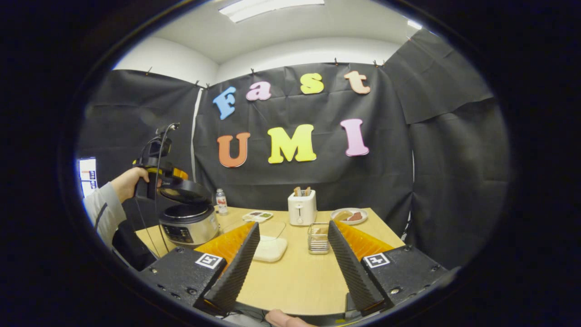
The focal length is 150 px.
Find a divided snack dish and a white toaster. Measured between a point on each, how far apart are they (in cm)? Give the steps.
Divided snack dish: pixel (257, 215), depth ≈ 82.2 cm
White toaster: pixel (302, 207), depth ≈ 67.0 cm
Difference in the image plane ≈ 28.5 cm
Depth difference = 82.2 - 67.0 = 15.2 cm
Total distance = √(difference in the image plane² + depth difference²) = √(28.5² + 15.2²) = 32.3 cm
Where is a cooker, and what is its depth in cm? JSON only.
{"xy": [188, 225], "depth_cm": 37.7}
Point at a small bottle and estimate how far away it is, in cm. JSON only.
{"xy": [221, 201], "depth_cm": 82.2}
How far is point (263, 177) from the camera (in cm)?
108.0
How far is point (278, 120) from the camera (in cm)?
109.5
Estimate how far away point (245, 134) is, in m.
1.119
